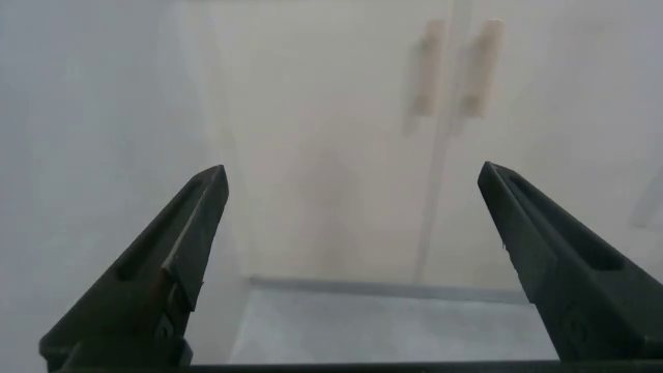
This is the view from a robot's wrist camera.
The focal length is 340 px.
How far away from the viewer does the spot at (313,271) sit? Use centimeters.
79.1 centimeters
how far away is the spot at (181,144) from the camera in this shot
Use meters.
0.499 meters
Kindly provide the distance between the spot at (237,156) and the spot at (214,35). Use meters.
0.209 meters
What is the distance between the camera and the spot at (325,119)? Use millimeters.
578 millimeters
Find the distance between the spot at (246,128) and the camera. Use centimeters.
60.2 centimeters
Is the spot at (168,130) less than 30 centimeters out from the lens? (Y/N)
N
